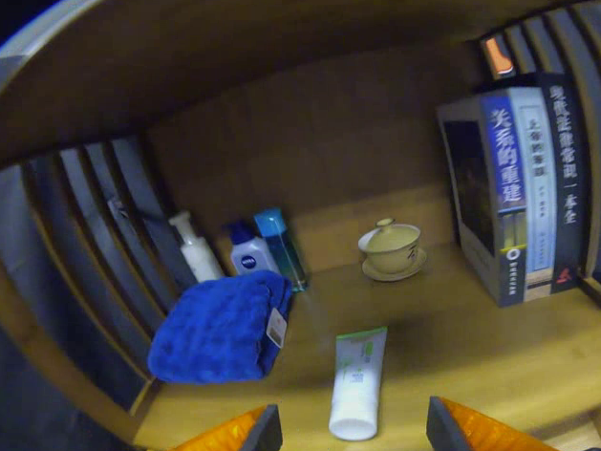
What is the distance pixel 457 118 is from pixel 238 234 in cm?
36.8

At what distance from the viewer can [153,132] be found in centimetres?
51.8

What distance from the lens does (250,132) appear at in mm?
499

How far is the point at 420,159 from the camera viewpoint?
46.9 centimetres

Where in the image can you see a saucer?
(394, 277)

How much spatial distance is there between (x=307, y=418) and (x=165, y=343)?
0.220 meters

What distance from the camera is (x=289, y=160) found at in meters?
0.504

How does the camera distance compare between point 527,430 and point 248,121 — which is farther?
point 248,121

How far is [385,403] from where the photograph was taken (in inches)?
8.92

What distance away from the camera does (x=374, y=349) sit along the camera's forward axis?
0.289 meters

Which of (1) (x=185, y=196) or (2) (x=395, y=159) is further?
(1) (x=185, y=196)

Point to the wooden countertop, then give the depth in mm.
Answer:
(496, 349), 238 mm

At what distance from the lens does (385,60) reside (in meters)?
0.425

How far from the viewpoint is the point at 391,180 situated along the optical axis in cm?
48.8

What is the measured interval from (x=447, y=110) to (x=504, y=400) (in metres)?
0.377

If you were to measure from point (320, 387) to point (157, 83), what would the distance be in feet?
1.505

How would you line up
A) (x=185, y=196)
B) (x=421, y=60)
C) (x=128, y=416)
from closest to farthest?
1. (x=128, y=416)
2. (x=421, y=60)
3. (x=185, y=196)

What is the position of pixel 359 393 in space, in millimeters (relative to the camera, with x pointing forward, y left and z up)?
(220, -45, -157)

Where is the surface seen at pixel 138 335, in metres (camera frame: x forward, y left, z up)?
(0.363, 0.229, -0.156)
